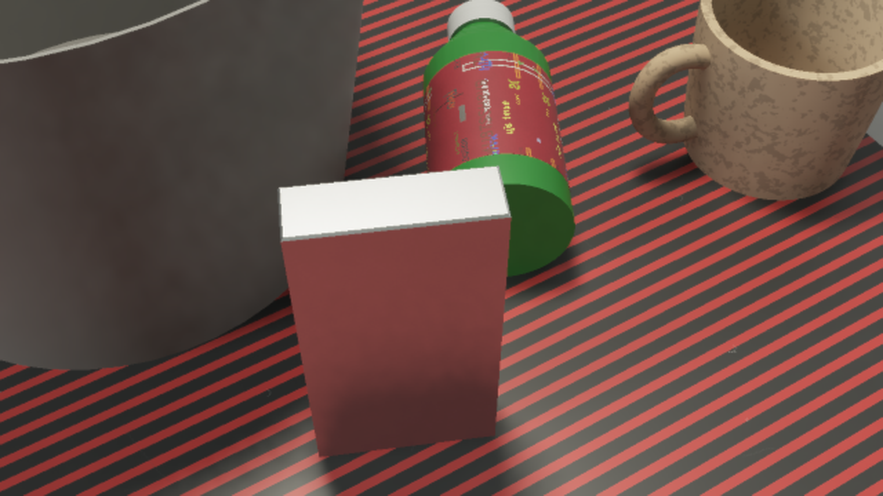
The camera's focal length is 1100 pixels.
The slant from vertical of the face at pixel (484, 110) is 80 deg.
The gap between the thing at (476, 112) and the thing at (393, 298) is 2.1 inches.
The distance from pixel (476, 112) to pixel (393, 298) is 4.9 inches.
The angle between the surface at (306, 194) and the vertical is 90 deg.
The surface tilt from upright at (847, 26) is 3 deg.
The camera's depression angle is 51 deg.
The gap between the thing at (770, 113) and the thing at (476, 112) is 1.1 inches.
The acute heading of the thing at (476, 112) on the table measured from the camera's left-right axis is 87 deg.
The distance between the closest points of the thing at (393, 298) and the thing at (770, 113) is 4.9 inches.
